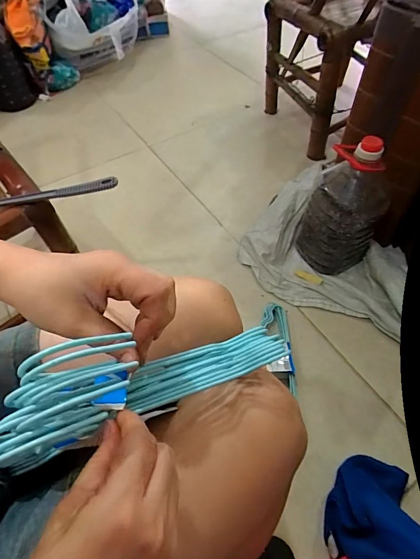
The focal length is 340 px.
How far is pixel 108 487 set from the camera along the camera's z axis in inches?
6.94

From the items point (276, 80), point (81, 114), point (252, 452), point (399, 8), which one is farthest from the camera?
point (81, 114)

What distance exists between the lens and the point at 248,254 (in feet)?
2.985

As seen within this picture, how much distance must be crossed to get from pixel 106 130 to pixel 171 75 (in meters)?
0.404

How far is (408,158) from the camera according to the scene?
2.299 feet

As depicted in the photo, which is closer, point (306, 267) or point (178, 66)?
point (306, 267)

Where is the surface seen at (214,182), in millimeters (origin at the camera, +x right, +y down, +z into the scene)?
(16, -327, 1141)

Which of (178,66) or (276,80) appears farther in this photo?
(178,66)

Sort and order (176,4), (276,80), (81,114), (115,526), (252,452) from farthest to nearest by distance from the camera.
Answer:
(176,4) > (81,114) > (276,80) > (252,452) > (115,526)

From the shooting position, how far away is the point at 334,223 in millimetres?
760

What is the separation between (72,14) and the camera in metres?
1.248

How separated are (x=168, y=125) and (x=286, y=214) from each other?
69.3 centimetres

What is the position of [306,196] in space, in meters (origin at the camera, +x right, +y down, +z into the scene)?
(0.266, -0.228, 0.934)

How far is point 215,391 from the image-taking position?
299 mm

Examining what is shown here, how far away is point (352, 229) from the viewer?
743 millimetres

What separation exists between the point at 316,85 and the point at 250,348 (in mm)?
1068

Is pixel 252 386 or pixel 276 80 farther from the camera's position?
pixel 276 80

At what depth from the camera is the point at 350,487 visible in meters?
0.598

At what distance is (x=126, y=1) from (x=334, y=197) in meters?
1.420

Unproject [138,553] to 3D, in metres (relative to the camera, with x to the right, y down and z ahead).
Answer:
(-0.035, 0.134, 0.166)

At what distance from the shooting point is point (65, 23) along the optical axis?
4.170 feet

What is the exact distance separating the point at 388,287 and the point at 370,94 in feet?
1.430

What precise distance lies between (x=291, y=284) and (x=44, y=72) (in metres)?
1.301
